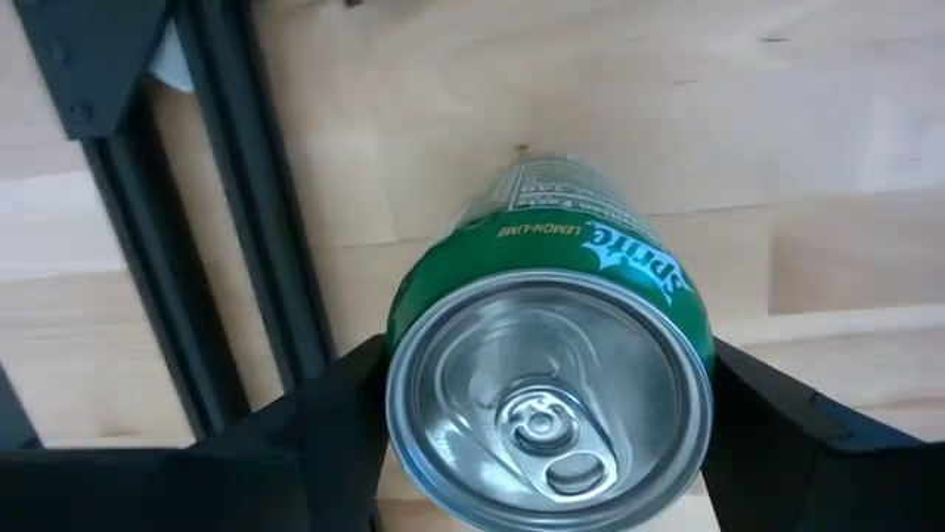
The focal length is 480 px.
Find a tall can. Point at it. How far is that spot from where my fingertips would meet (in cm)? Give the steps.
Where the fingertips would meet: pixel (521, 355), depth ≈ 11.0 cm
Tall can: pixel (550, 334), depth ≈ 7.9 cm
Ahead = object depth - fingertip depth = 7.9 - 11.0 = -3.1 cm
Right of the fingertips ≈ 0.2 cm
Down from the fingertips ≈ -0.9 cm
Distance = √(ahead² + right² + down²) = √((-3.1)² + 0.2² + (-0.9)²) = 3.2 cm
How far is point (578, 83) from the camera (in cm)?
17.1
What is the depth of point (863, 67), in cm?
15.8
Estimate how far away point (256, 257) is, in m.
0.198
